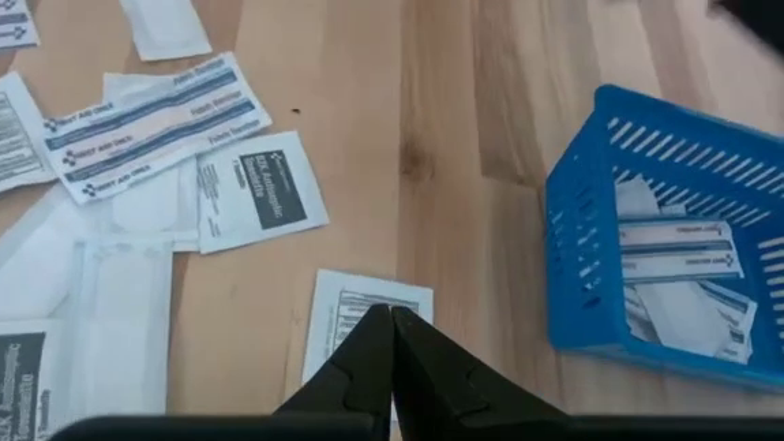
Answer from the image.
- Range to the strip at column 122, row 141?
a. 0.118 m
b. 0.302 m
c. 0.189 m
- c
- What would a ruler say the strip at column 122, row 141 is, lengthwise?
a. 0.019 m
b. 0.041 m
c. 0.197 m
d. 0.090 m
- d
